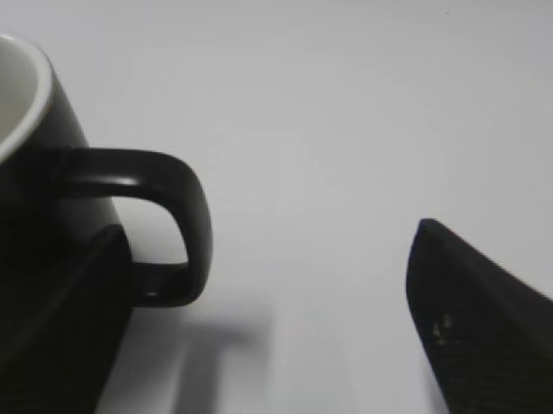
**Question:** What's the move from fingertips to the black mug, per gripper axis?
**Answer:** From the current fingertip position, the black mug is reached by moving 2 in to the left, 0 in up and 0 in back.

